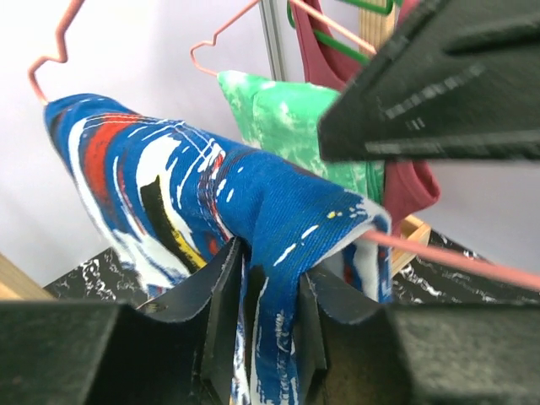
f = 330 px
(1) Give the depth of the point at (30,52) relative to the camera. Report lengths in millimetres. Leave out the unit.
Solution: 529
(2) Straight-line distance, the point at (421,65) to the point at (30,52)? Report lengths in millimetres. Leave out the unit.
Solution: 659
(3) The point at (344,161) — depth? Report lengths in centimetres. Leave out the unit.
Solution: 8.8
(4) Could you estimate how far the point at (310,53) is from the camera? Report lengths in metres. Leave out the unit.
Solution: 0.527
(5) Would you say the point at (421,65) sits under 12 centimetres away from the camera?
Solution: Yes
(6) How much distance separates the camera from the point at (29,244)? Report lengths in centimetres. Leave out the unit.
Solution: 67.0
